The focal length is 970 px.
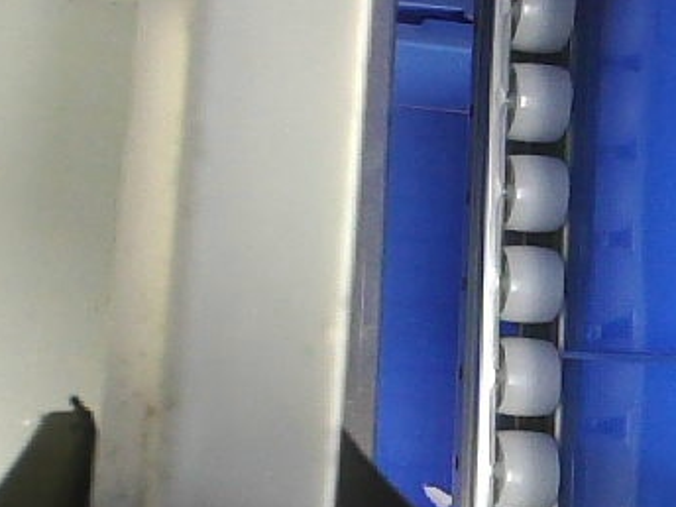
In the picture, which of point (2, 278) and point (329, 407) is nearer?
point (329, 407)

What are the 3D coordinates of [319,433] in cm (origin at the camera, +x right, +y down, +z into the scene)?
(-0.2, 1.6, 8.8)

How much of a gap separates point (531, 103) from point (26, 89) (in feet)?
0.58

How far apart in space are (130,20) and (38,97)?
40mm

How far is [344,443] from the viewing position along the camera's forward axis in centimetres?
10.5

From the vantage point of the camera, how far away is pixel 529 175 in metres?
0.36

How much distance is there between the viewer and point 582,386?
1.117 ft

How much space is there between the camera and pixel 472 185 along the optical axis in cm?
35.7

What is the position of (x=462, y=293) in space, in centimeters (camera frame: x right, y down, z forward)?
(4.5, 1.5, 35.3)

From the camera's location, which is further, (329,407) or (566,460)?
(566,460)

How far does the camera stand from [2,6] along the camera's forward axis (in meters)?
0.30

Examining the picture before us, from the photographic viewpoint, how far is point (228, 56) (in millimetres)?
90

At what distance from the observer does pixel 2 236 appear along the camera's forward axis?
293mm

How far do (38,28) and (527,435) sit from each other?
0.21 metres

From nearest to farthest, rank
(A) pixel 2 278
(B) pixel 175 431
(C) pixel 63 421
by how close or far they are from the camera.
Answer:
(B) pixel 175 431, (C) pixel 63 421, (A) pixel 2 278

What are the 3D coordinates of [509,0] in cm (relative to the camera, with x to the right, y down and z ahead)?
(6.4, -9.4, 36.4)

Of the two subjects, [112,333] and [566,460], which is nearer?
[112,333]

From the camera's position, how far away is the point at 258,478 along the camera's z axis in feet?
0.29

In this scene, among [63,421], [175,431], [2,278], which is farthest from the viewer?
[2,278]

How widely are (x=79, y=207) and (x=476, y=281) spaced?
0.14 m

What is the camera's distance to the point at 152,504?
8.6cm

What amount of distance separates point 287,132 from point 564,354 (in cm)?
27.7

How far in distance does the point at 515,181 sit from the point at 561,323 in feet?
0.18
